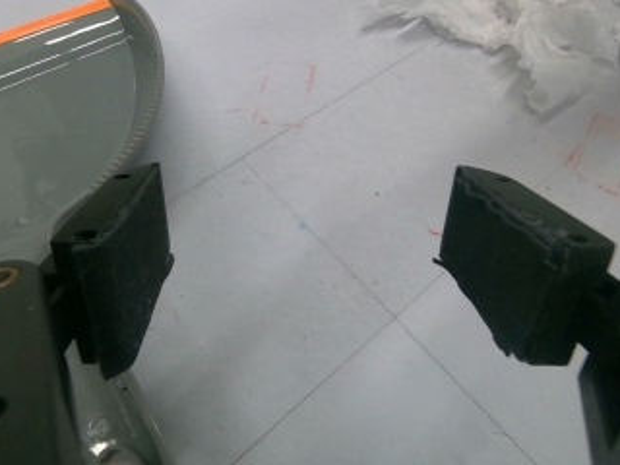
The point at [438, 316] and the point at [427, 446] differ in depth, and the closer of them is the point at [427, 446].
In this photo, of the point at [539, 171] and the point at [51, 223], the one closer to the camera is the point at [51, 223].
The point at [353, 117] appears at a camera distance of 203 mm.
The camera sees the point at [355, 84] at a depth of 213 mm.
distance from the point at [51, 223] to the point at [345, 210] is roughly 120 mm
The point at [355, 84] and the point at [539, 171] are 95 mm apart.
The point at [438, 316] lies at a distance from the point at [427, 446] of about 45 mm.
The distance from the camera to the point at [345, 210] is 178 mm.
